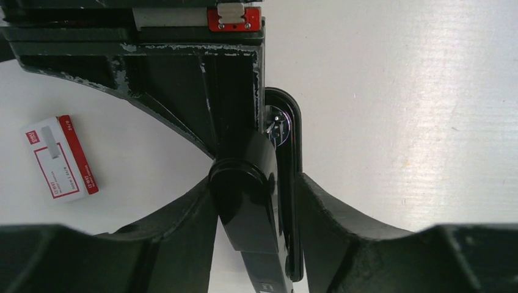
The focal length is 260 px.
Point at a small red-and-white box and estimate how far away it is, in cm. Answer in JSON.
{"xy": [52, 140], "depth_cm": 20.9}
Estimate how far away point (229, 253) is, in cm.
22.7
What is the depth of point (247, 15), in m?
0.094
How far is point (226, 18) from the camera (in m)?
0.094
